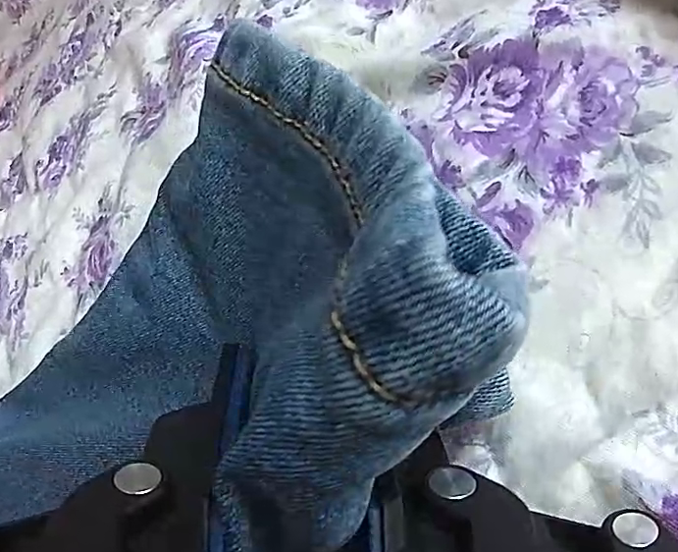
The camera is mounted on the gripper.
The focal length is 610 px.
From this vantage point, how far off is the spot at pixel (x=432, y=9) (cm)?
15.7 centimeters
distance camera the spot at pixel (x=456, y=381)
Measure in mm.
73 millimeters
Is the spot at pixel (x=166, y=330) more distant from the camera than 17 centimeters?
no
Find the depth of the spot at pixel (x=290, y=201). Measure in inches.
4.2 inches
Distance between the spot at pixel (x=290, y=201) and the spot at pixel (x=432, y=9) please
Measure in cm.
8.7 centimeters
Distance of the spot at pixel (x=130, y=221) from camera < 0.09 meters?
no
